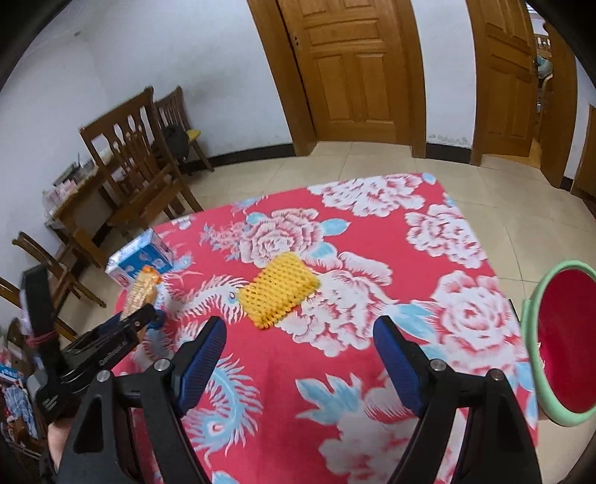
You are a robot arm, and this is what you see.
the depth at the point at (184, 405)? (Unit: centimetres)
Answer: Roughly 6.2 cm.
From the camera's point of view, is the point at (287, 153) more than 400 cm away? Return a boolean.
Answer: False
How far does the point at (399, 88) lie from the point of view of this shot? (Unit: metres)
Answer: Roughly 1.153 m.
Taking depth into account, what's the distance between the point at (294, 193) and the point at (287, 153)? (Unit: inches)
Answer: Roughly 60.0 in.
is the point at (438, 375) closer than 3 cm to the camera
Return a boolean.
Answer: False
